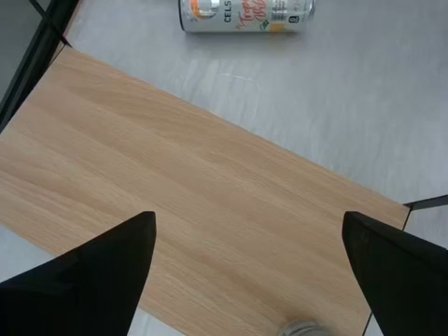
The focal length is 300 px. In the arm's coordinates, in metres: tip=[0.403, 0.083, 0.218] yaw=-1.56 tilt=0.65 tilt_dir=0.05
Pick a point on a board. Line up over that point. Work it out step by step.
Board: at (197, 177)
Going straight down, the gripper lands at: (236, 247)
Offset right in the image ≈ -0.037 m
Offset up in the image ≈ 0.066 m
Image right, in the arm's axes = (cos(yaw), sin(yaw)) = (cos(-1.56), sin(-1.56)) = (0.011, -1.000)
Image up, in the arm's axes = (-sin(yaw), cos(yaw)) = (1.000, 0.011)
Move = offset right × image right + offset up × image up = -0.037 × (0.011, -1.000) + 0.066 × (1.000, 0.011) = (0.066, 0.038) m
Goal = tip + move = (0.403, 0.083) + (0.066, 0.038) = (0.469, 0.121) m
Length of the move = √(0.066² + 0.038²) = 0.076 m
Already lined up (within 0.02 m)? 0.076 ≥ 0.02, so no
